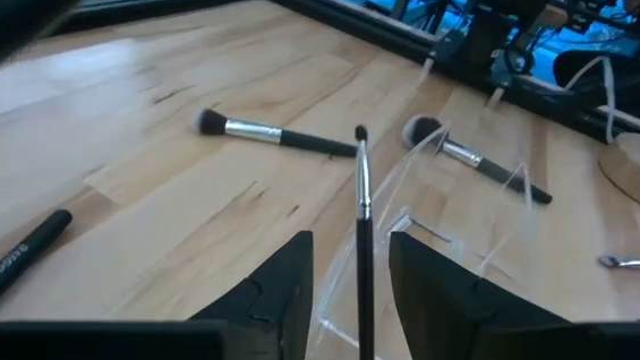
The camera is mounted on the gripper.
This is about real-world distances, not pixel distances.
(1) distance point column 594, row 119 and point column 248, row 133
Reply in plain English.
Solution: My estimate is 0.485 meters.
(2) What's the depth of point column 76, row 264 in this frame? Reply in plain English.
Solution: Around 0.194 meters.
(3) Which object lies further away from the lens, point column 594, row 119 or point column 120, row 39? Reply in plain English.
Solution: Point column 594, row 119 is the more distant one.
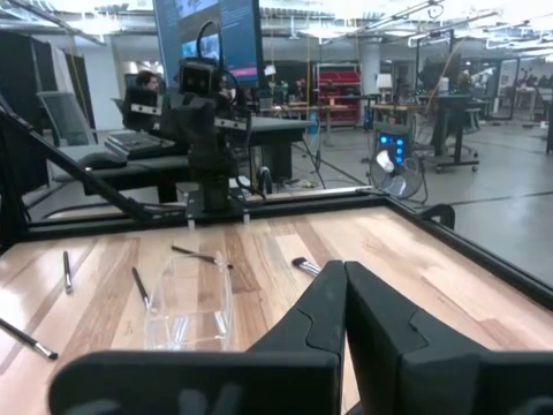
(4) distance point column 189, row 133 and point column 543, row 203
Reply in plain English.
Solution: My estimate is 3.803 meters.
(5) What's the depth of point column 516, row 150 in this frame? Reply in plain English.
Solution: Around 4.869 meters.
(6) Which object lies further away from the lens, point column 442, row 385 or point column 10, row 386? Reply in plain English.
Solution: Point column 10, row 386 is the more distant one.
